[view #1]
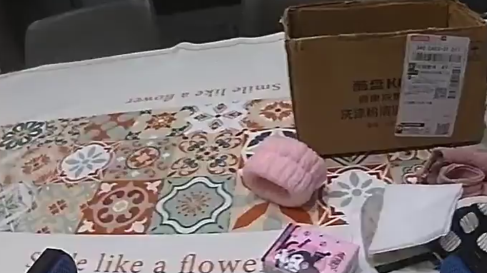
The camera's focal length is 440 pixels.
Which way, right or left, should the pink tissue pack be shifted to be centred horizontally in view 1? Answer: Left.
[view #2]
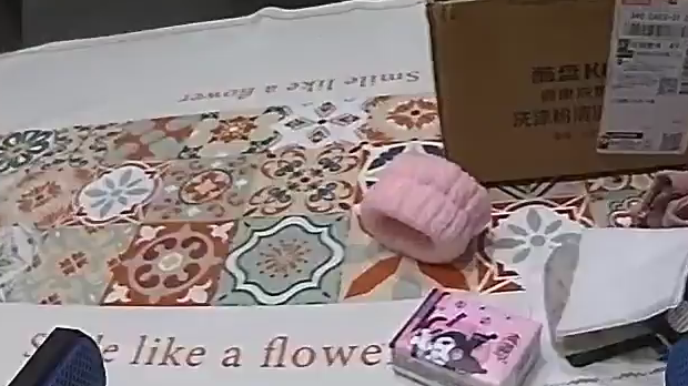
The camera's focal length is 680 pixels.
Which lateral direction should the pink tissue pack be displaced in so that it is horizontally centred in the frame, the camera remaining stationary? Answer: Left.
